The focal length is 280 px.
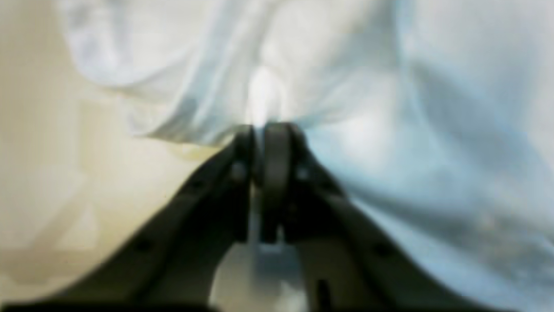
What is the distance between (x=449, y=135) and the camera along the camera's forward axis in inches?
4.77

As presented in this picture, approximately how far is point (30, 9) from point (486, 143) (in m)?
0.21

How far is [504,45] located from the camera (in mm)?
122

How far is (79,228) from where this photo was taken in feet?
0.45

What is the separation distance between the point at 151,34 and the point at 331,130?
0.09 meters

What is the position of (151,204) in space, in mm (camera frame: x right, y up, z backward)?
(-61, -23, -133)

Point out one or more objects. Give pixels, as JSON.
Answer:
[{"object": "cloth", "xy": [264, 90]}]

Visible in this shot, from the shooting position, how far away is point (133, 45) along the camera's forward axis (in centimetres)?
11.7

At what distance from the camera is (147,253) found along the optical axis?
60 millimetres

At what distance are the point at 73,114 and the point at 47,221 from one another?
57mm

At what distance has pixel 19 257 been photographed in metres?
0.14

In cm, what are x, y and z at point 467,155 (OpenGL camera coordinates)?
(8.2, 0.0, -12.2)

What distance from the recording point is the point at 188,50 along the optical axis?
0.380 feet

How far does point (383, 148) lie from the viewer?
0.12m

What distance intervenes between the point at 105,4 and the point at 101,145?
0.06 meters
